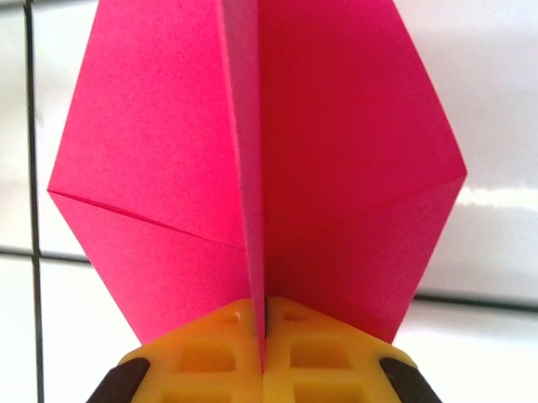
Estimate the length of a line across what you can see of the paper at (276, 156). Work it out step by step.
Physical span: about 9.7 cm
Endpoints: (58, 156), (460, 156)
Span in pixels = 460 - 58 = 402 px
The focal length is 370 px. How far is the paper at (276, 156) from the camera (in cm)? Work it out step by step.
Distance = focal length * physical span / span in pixels = 370 * 9.7 / 402 = 8.9 cm
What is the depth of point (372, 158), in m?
0.084
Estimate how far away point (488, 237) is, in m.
0.101
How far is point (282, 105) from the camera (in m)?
0.083
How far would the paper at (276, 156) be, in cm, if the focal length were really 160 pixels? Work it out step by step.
Distance = focal length * physical span / span in pixels = 160 * 9.7 / 402 = 3.9 cm
